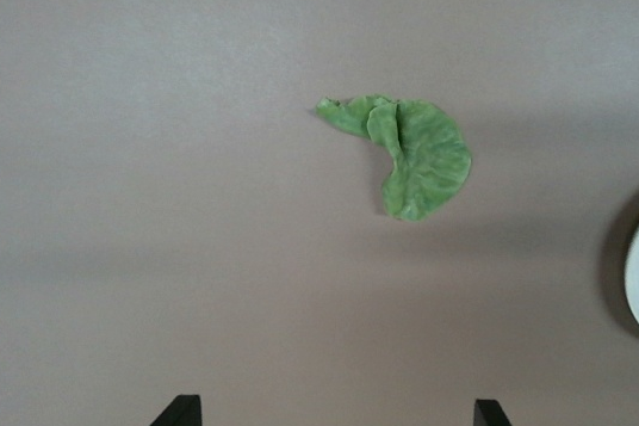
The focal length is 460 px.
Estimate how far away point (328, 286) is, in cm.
46.6
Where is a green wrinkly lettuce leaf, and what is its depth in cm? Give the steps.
Position in the image: (423, 141)
Opposite edges: (371, 96), (445, 202)
Apparent size = sqrt((445 - 371)^2 + (202 - 96)^2) = 129 px
Real size: about 11.9 cm
Distance from the camera = focal length * real size / apparent size = 460 * 11.9 / 129 = 42.4 cm
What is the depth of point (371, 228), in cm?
44.8
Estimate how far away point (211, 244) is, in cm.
45.1
